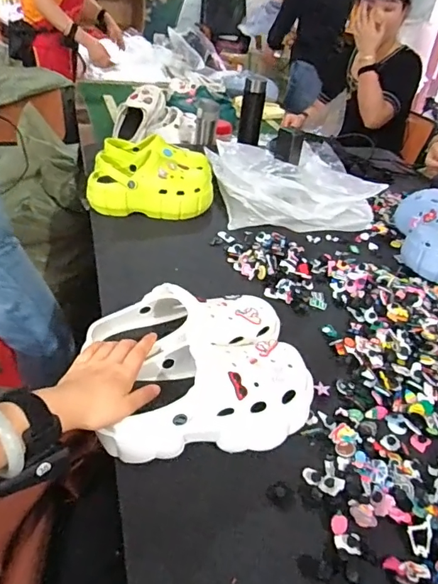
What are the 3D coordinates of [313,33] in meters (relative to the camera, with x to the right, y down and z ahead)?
(0.451, -1.226, 2.167)

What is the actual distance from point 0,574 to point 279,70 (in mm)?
2399

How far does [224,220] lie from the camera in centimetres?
100.3

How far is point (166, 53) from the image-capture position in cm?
246.4

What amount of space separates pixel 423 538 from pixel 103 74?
2385 mm

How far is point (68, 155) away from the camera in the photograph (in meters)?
1.32

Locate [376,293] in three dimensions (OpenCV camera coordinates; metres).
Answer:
(0.276, 0.003, 0.790)

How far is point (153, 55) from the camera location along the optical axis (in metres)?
2.47

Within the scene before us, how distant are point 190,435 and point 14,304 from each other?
696mm

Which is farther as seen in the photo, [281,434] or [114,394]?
[281,434]

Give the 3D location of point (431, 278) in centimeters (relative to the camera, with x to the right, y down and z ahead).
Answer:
(39.8, -2.5, 84.5)

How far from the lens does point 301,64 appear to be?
226.4 cm

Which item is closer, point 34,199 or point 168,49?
point 34,199

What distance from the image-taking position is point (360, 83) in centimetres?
166.6

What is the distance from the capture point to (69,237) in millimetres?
1380

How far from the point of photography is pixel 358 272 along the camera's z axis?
0.86 m

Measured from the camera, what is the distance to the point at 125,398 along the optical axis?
18.68 inches

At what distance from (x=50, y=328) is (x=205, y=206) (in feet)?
1.57

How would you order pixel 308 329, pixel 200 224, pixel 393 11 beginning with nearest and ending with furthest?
pixel 308 329 → pixel 200 224 → pixel 393 11

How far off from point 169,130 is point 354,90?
73.7 cm

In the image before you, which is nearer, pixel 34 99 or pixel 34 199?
pixel 34 199

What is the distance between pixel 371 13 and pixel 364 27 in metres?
0.05

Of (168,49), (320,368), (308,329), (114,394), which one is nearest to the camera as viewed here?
(114,394)
